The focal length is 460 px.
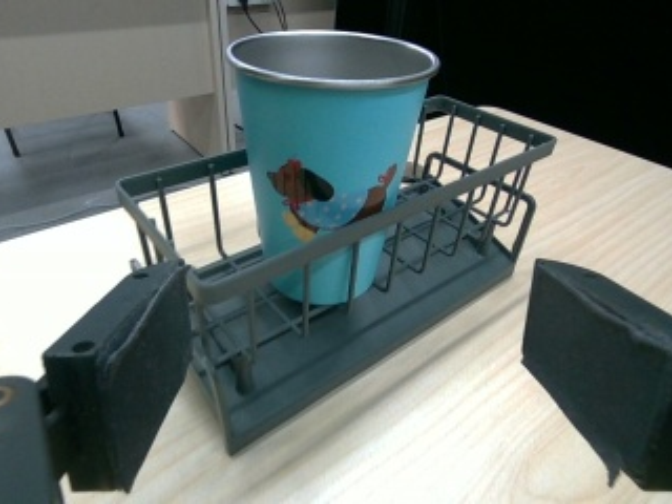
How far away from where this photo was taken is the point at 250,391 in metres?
0.221

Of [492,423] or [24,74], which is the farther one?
[24,74]

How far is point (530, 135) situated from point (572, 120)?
3.008ft

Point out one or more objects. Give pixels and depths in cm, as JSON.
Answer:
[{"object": "cup", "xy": [332, 158], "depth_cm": 17.2}]

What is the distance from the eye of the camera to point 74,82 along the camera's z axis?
1294 millimetres

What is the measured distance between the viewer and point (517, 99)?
3.818ft

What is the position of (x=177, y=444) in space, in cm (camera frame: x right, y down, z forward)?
(-7.6, 9.2, 21.5)

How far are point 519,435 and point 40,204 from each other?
1.749 metres

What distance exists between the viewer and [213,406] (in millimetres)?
211

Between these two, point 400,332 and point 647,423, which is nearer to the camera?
point 647,423

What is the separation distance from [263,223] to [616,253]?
0.297 m

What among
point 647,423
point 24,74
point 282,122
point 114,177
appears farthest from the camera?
point 114,177

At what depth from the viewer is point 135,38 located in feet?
4.333

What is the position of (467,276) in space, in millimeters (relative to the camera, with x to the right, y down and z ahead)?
(86, 16, 303)

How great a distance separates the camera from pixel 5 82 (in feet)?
3.920

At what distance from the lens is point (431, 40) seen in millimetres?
1348

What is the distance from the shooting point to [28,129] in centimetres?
200.9

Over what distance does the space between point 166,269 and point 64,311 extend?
0.764 feet
